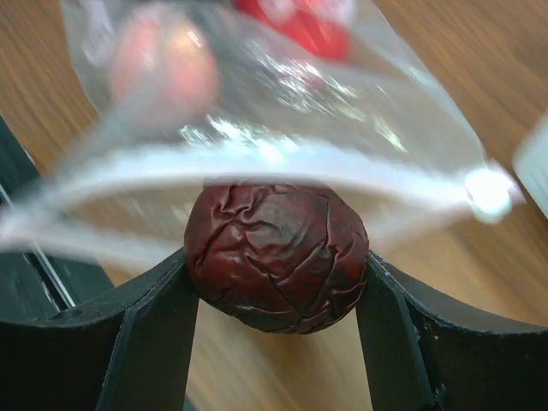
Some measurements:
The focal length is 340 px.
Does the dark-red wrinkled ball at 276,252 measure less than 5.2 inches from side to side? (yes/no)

Yes

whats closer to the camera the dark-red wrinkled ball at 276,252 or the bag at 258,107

The dark-red wrinkled ball

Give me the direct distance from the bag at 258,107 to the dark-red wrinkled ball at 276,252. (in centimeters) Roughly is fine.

17 centimeters

